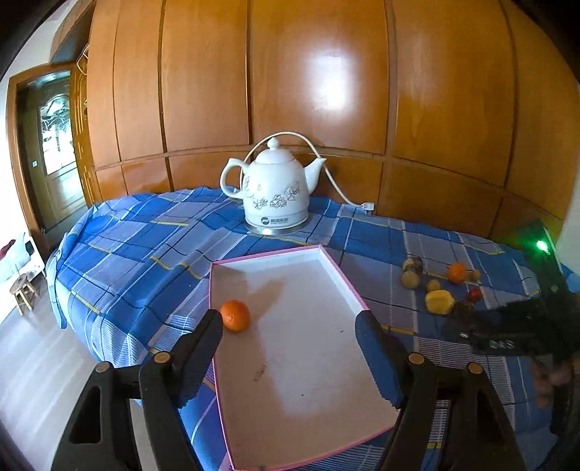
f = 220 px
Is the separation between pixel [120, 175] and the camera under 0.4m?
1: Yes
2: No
2
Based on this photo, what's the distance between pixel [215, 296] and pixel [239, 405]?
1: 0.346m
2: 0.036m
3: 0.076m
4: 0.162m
4
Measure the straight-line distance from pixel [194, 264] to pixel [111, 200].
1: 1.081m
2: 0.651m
2
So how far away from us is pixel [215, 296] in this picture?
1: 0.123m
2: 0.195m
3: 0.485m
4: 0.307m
4
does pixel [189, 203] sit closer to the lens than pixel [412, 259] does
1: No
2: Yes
1
